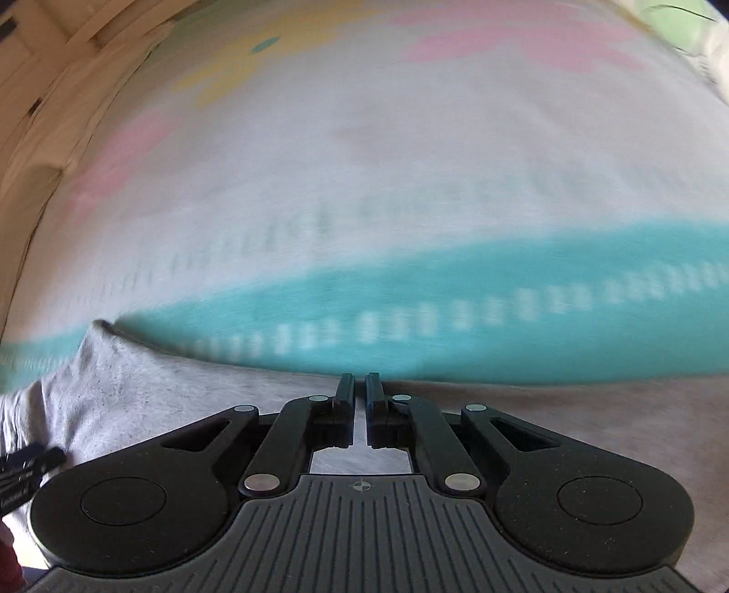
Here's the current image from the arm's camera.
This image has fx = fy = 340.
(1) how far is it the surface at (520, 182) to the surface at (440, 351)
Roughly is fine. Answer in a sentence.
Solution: My estimate is 11 cm.
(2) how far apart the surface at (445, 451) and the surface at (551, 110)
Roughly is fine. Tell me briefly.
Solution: ~24 cm
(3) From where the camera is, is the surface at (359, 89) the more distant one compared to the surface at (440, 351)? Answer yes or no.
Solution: Yes
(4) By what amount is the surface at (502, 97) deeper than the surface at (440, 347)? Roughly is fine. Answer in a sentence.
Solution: It's 4 cm deeper.
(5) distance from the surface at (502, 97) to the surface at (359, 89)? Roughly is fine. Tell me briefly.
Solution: Looks like 12 cm.
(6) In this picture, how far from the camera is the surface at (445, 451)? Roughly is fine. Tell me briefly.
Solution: Approximately 7 cm.
